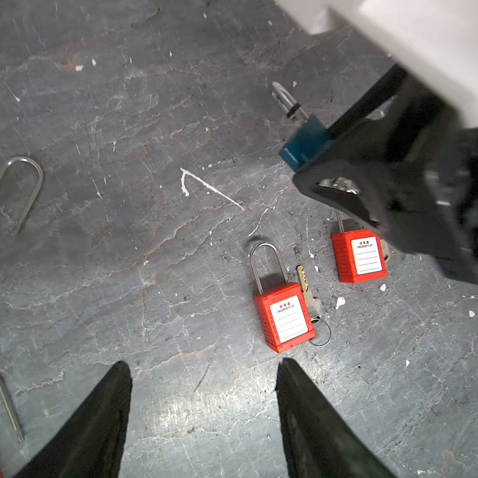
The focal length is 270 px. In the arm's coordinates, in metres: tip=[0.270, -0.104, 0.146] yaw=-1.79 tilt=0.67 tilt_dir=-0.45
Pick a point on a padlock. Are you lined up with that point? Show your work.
Padlock: pixel (286, 321)
Where the gripper would land if it went straight down: (172, 322)
Offset right in the picture ≈ 0.095 m
Offset up in the picture ≈ 0.001 m
Picture right, in the arm's axes = (cos(yaw), sin(yaw)) = (cos(-1.79), sin(-1.79)) = (-0.217, -0.976)
Picture up, in the arm's axes = (-sin(yaw), cos(yaw)) = (0.976, -0.217)
Move = offset right × picture right + offset up × picture up = 0.095 × (-0.217, -0.976) + 0.001 × (0.976, -0.217) = (-0.020, -0.093) m
Target = tip + move = (0.270, -0.104) + (-0.020, -0.093) = (0.250, -0.197) m
Distance to move = √((-0.020)² + (-0.093)²) = 0.095 m
Lined up (within 0.02 m)? 0.095 ≥ 0.02, so no
